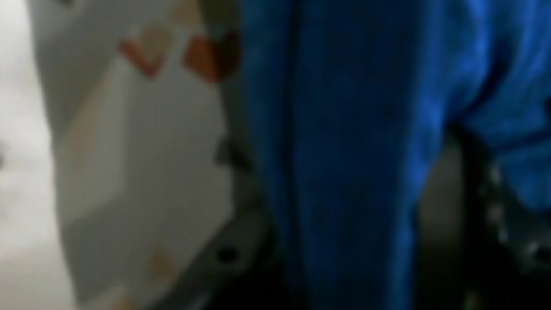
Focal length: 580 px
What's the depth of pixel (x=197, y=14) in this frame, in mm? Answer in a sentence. Pixel (x=197, y=14) sits 117 millimetres from the camera.
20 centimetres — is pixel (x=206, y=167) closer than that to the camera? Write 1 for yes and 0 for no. 1
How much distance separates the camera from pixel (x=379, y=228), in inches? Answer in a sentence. The range from the camera to pixel (x=379, y=228) is 3.2 inches.
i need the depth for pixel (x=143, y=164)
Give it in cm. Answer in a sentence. The estimated depth of pixel (x=143, y=164) from the camera is 10.9 centimetres.
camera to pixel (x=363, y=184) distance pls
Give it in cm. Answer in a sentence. The range from the camera to pixel (x=363, y=184) is 8.0 centimetres.
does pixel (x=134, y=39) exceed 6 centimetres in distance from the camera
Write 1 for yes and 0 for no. 1
